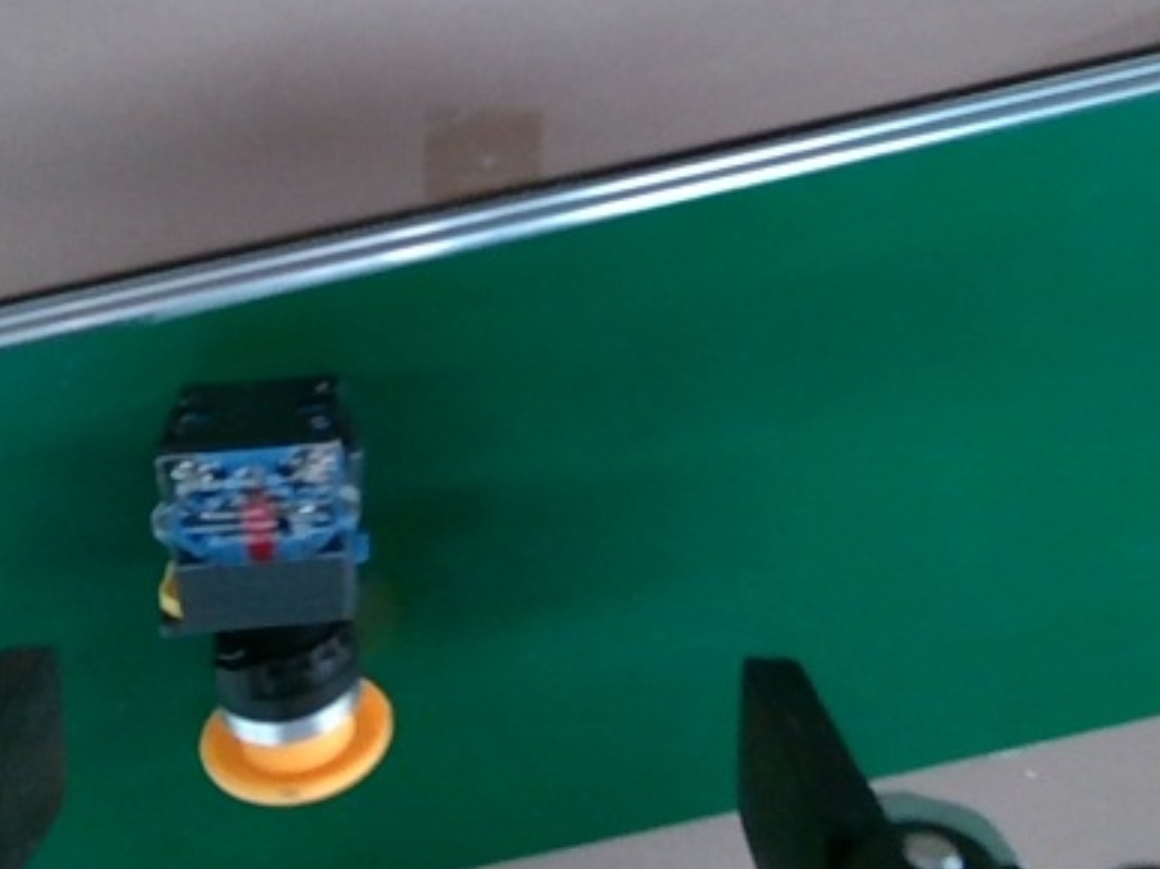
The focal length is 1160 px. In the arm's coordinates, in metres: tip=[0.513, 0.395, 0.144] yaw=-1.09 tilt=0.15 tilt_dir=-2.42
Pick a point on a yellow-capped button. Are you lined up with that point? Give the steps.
Yellow-capped button: at (259, 573)
Spot straight below the gripper: (416, 459)
Offset right in the picture ~ -0.026 m
Offset up in the picture ~ 0.002 m
Picture right, in the arm's axes = (cos(yaw), sin(yaw)) = (cos(-1.09), sin(-1.09)) = (0.462, -0.887)
Picture up, in the arm's axes = (-sin(yaw), cos(yaw)) = (0.887, 0.462)
Move = offset right * picture right + offset up * picture up = -0.026 * (0.462, -0.887) + 0.002 * (0.887, 0.462) = (-0.010, 0.024) m
Target = tip + move = (0.513, 0.395) + (-0.010, 0.024) = (0.503, 0.419) m
Length of the move = sqrt((-0.010)**2 + 0.024**2) = 0.026 m
Lined up (within 0.02 m)? 0.026 >= 0.02, so no
